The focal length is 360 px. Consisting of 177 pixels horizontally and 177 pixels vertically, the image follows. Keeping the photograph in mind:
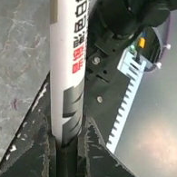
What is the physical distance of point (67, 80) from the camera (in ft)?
0.342

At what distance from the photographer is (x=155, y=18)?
45.2 centimetres

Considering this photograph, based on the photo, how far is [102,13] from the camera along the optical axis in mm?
514

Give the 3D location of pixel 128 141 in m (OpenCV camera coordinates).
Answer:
(0.055, 0.073, 0.499)

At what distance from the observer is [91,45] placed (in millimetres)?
501

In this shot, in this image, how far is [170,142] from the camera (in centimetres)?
54.1

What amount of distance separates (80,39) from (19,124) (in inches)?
13.26

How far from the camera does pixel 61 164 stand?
126mm

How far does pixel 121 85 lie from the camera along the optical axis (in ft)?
1.700

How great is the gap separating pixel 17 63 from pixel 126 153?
0.192 m

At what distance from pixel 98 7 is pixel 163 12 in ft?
0.381

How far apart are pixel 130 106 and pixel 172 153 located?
97mm

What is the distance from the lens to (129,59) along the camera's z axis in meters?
0.543

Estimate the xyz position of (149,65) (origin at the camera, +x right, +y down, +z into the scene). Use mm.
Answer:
(95, -36, 561)

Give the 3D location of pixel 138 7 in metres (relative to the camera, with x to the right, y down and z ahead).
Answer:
(0.062, -0.101, 0.447)

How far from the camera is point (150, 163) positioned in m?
0.508

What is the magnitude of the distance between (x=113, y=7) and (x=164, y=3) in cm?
9.1
